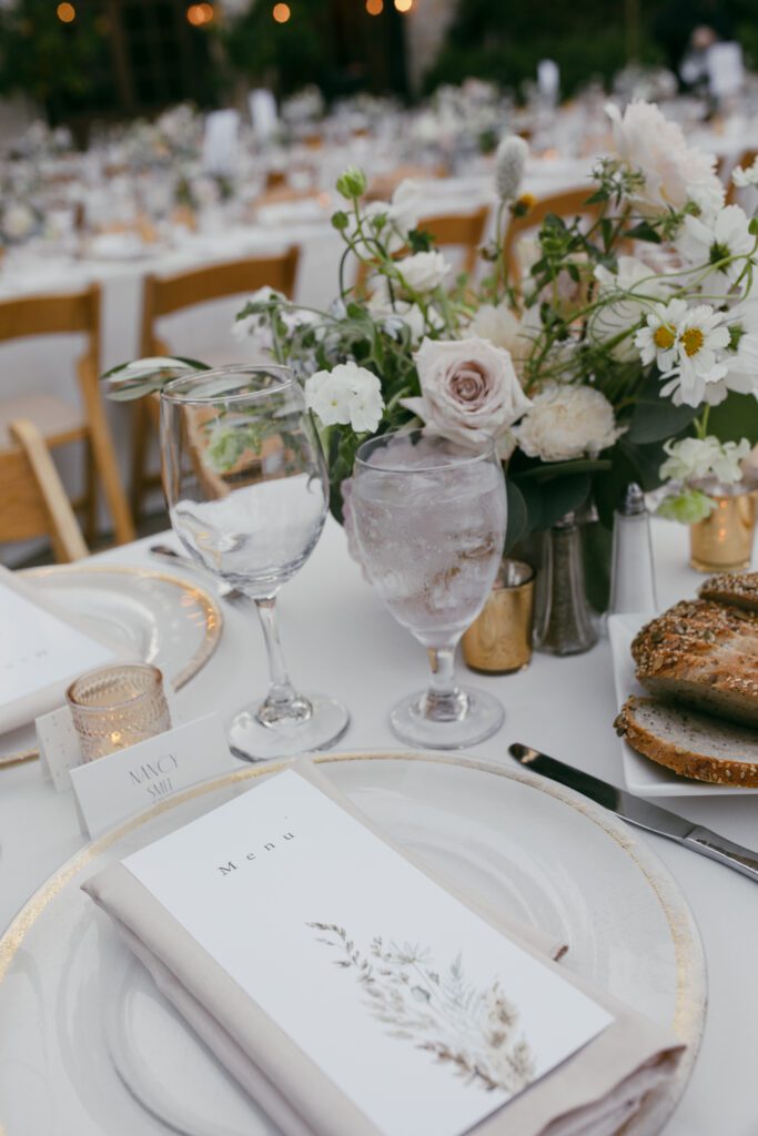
Taking depth into account, the wooden chair at x=189, y=297 and the gold votive holder at x=504, y=622 are 1.664 meters apart.
Taking depth into account, the place card at x=148, y=772 and the votive candle holder at x=117, y=708 are 0.043 meters apart.
Taking depth into account, the salt shaker at x=632, y=557 and the wine glass at x=252, y=519 are 0.244 meters apart.
A gripper closing on the votive candle holder at x=117, y=708 needs an opening of about 0.055 meters.
The real-world length of the place card at x=148, y=772 comes to approximately 0.087 meters.
End to end, the gold votive holder at x=504, y=622 spans about 0.071 meters.
The true width of the wine glass at x=252, y=519 is 0.084 meters.
End to end, the wine glass at x=252, y=519 spans about 0.219 meters.
